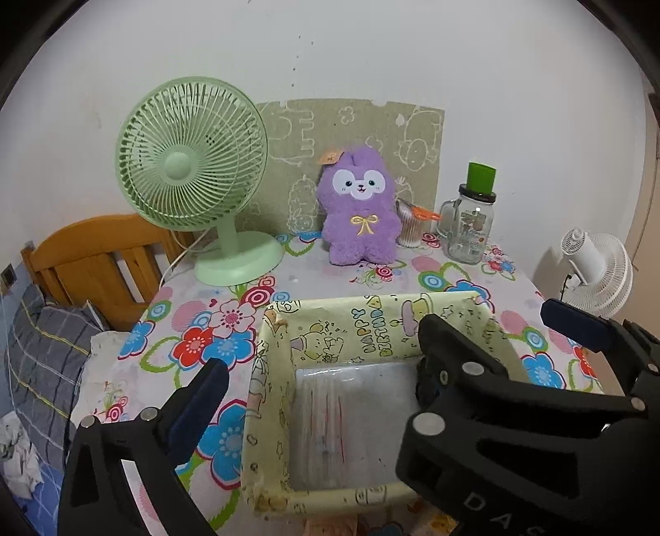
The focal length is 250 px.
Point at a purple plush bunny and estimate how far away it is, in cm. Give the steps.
Pixel: (359, 215)
Edges: (323, 211), (395, 201)
Size in the image = √((395 − 323)² + (211 − 201)²) = 73 px
Actual size ≈ 12.9 cm
Depth = focal length × actual size ÷ size in the image = 250 × 12.9 ÷ 73 = 44.2 cm
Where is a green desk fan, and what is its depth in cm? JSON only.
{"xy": [190, 165], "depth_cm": 23.8}
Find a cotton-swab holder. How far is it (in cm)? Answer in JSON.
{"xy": [411, 233], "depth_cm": 47.2}
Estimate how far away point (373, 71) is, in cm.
34.9
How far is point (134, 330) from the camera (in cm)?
30.9
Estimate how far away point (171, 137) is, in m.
0.216
